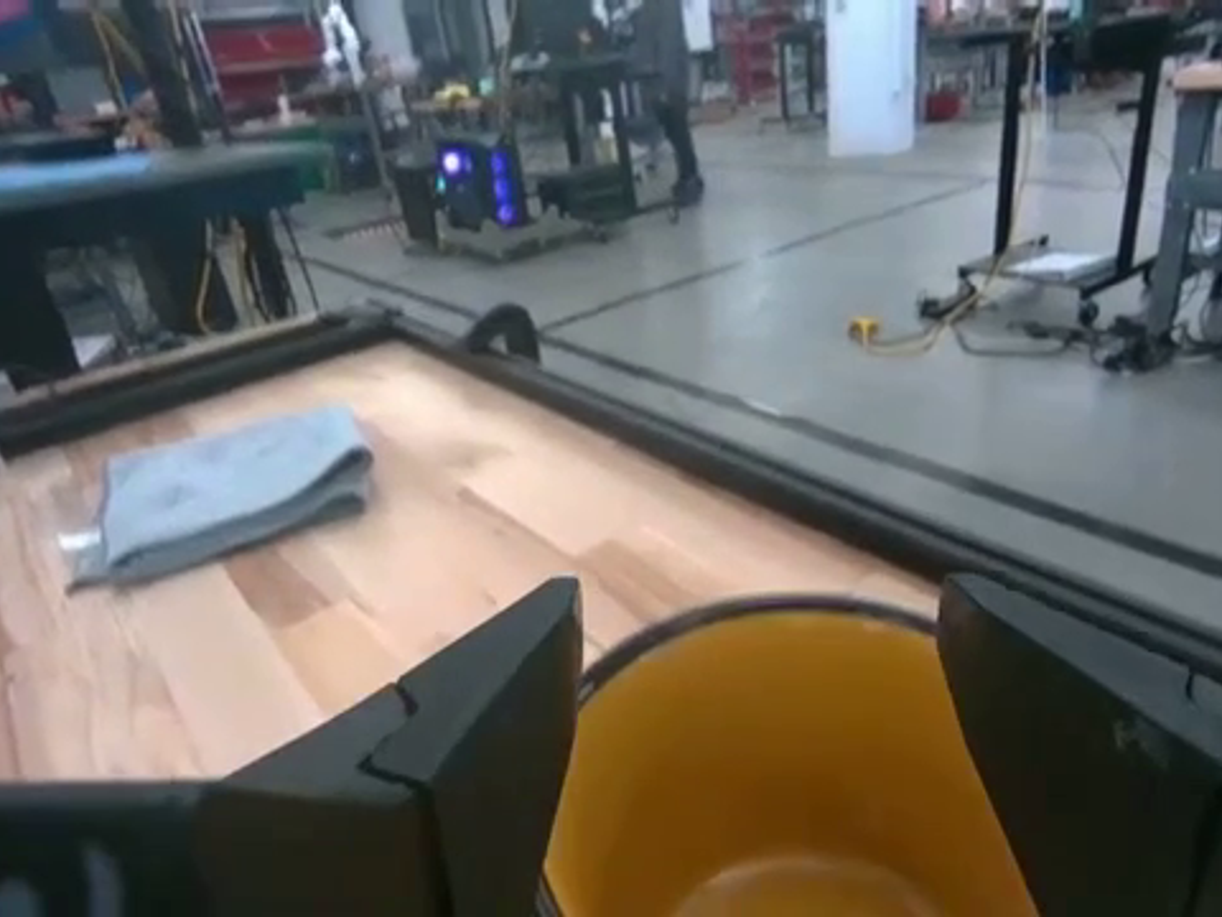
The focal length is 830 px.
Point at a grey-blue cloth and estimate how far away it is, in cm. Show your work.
Pixel: (207, 495)
Edge pixels: (97, 526), (371, 458)
Apparent span = √((371 − 97)² + (526 − 458)²) = 282 px
Physical span ≈ 15.6 cm
Distance = focal length × physical span / apparent span = 830 × 15.6 / 282 = 45.9 cm
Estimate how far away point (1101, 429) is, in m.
2.27
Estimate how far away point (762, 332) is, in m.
3.22
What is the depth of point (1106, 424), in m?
2.29
